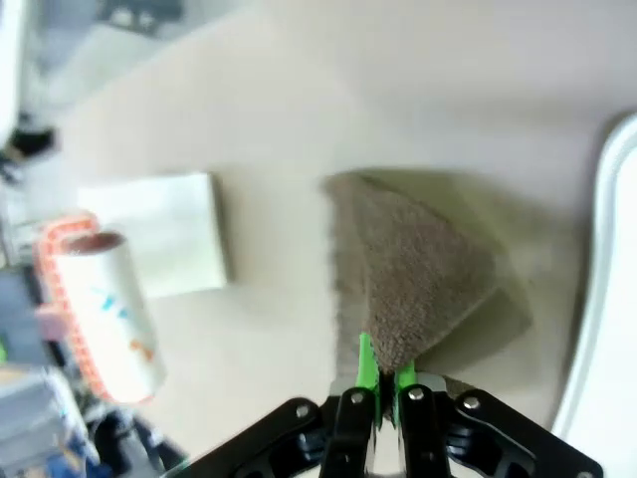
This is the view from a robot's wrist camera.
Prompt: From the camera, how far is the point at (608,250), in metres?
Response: I'd say 0.146 metres.

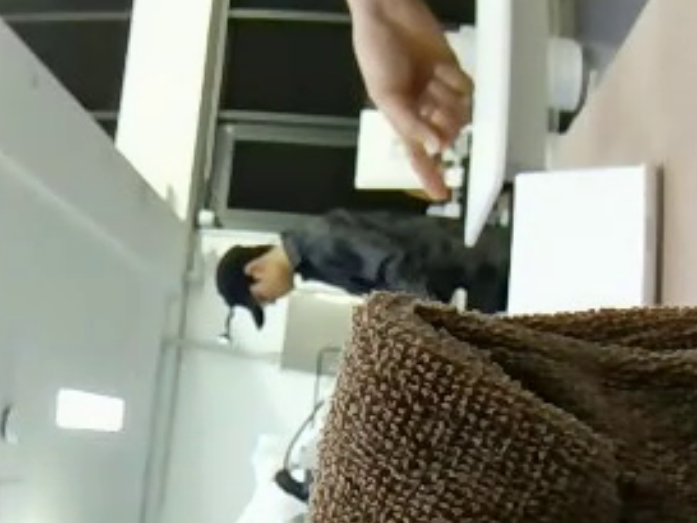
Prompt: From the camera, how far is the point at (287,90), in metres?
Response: I'd say 6.272 metres.

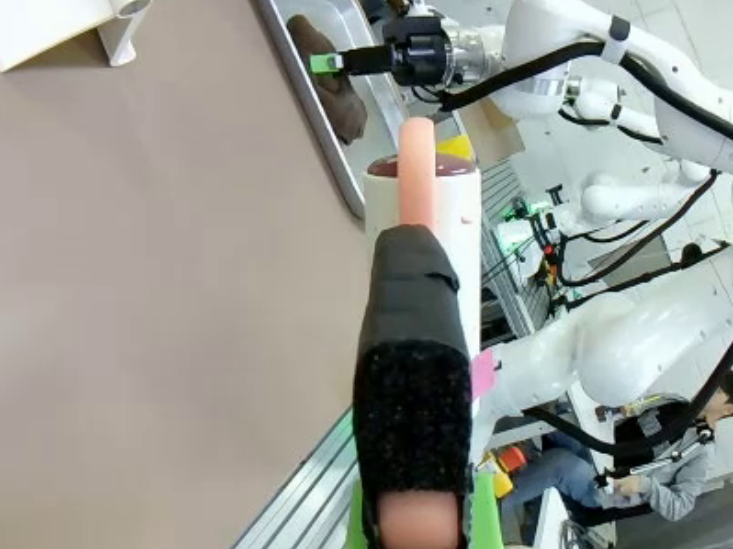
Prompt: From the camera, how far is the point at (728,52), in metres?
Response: I'd say 3.368 metres.

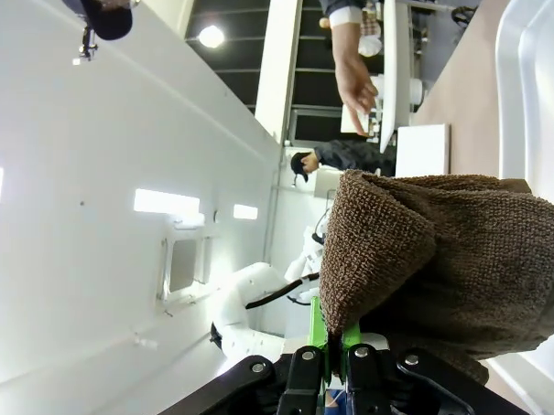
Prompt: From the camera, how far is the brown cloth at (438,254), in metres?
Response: I'd say 0.110 metres.

